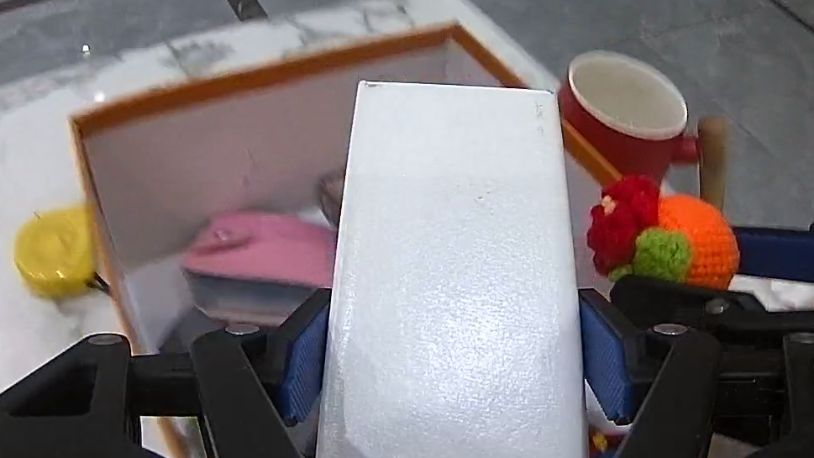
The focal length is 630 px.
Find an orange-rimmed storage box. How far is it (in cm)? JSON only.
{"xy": [259, 83], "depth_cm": 26.3}
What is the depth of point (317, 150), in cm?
31.3
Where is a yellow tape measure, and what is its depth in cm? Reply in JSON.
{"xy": [53, 251], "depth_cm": 26.5}
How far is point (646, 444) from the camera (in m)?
0.070
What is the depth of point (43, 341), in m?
0.250
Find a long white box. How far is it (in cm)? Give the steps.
Pixel: (456, 255)
Edges: (332, 291), (577, 291)
Span in pixels = 577 - 332 = 245 px
Physical span ≈ 4.9 cm
Distance = focal length × physical span / span in pixels = 630 × 4.9 / 245 = 12.6 cm
